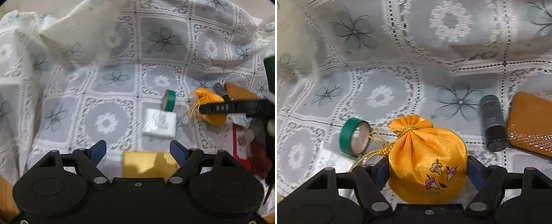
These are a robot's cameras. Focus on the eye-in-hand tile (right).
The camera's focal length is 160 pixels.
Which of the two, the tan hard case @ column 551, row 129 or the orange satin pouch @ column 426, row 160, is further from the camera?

Probably the tan hard case.

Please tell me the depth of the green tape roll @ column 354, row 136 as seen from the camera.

191 millimeters.

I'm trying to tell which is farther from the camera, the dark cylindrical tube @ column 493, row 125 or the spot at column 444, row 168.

The dark cylindrical tube @ column 493, row 125 is further away.

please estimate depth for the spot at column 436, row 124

That's 219 millimeters.

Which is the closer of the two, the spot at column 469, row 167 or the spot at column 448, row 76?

Should be the spot at column 469, row 167.

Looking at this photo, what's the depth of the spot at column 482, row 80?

210 millimeters.

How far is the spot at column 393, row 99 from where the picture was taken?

261 millimeters.

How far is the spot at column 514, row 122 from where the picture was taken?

That's 180 millimeters.

